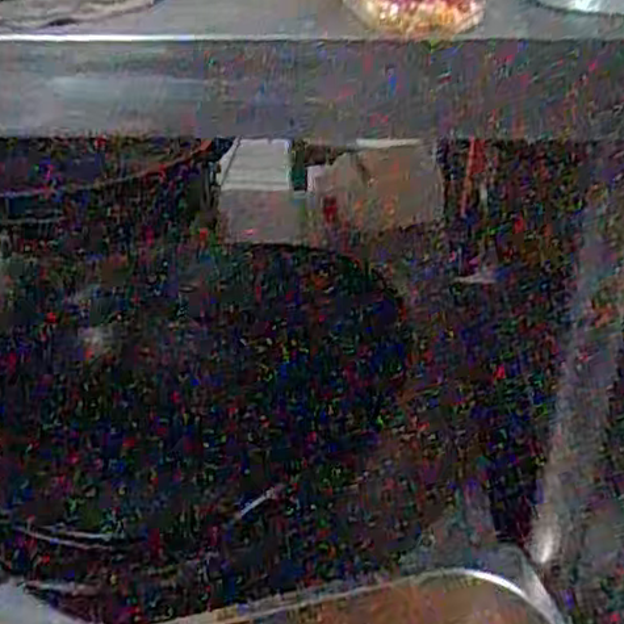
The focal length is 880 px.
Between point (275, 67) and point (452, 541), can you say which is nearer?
point (275, 67)

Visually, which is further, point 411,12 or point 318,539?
point 318,539

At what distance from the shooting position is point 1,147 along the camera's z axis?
0.463m

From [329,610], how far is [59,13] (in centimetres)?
43.2

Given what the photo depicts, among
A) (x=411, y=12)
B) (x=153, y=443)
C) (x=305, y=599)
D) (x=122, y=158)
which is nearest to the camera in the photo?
(x=411, y=12)

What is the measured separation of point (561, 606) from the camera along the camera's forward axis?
628 mm

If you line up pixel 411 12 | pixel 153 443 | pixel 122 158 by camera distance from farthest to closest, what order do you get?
pixel 153 443 > pixel 122 158 > pixel 411 12

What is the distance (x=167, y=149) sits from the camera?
46.6cm

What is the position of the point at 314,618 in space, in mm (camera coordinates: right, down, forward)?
(2, 213, 632)

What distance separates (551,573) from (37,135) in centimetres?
45.1

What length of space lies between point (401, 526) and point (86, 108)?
365mm

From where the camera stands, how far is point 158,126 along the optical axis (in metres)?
0.464

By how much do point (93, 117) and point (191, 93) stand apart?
5.3 centimetres

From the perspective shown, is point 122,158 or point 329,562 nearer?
point 122,158

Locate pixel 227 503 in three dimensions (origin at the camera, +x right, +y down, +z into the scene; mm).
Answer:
(-58, 130, 611)

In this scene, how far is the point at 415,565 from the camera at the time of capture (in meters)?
0.641

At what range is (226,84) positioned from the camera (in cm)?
44.5

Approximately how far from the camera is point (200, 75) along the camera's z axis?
17.38 inches

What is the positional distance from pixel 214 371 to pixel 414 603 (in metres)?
0.230

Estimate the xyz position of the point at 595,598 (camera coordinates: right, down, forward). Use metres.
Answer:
(0.195, 0.196, 0.623)

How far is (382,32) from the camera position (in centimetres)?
42.5

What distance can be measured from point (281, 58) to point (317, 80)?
0.92 inches

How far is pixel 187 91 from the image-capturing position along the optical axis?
0.449 m
